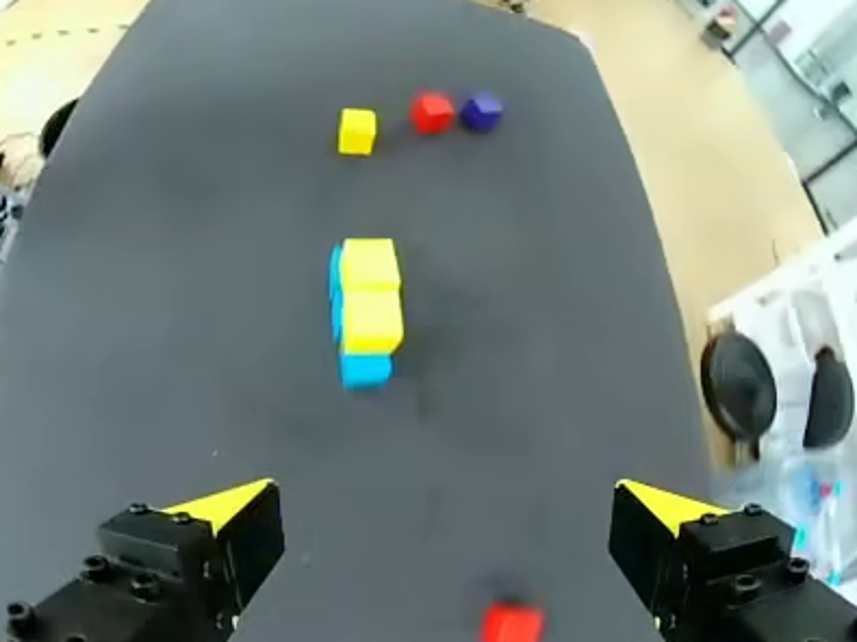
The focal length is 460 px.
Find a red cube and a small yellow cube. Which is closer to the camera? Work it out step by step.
Red cube: at (432, 113), depth: about 42.2 cm
Small yellow cube: at (369, 265), depth: about 26.6 cm
Compare the depths: 26.6 < 42.2
Closer: small yellow cube
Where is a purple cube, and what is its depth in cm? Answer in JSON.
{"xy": [480, 113], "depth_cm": 45.1}
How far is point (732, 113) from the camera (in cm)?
254.0
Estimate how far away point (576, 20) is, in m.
2.29
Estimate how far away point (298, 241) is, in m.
0.35
